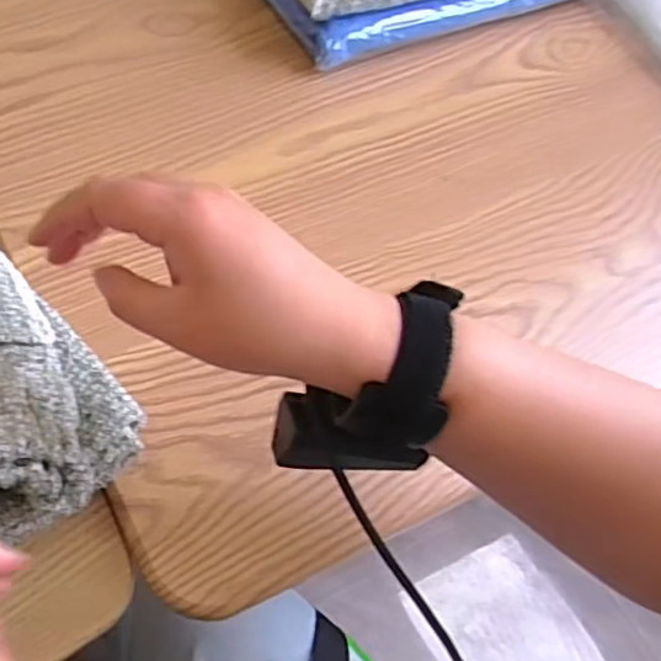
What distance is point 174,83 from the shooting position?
21.48 inches

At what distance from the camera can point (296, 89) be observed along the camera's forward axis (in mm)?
565

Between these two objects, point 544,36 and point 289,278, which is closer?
point 289,278

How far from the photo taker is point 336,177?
0.529m

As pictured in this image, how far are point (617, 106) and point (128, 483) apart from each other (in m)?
0.489

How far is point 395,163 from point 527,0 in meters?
0.208

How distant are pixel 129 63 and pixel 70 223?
0.330 metres

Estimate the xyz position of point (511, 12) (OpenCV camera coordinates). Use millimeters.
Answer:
(140, -258, 649)

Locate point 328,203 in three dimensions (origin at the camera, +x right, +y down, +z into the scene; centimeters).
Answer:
(-0.6, -8.7, 51.3)

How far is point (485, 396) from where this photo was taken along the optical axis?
0.282 m

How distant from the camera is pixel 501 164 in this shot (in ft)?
1.866

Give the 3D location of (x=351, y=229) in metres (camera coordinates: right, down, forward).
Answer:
(0.010, -0.068, 0.505)

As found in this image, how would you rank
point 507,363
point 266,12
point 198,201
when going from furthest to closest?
point 266,12
point 507,363
point 198,201

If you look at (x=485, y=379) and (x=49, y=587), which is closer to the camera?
(x=485, y=379)

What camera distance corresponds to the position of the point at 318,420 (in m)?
0.317

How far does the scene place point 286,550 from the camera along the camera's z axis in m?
0.379

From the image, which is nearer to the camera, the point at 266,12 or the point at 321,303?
the point at 321,303

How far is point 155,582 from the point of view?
14.00 inches

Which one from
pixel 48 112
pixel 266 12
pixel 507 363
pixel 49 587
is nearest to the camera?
pixel 507 363

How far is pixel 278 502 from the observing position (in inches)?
15.36

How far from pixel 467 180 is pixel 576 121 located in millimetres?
115

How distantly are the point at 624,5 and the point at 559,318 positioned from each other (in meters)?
0.320

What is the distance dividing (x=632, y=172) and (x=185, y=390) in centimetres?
38.0
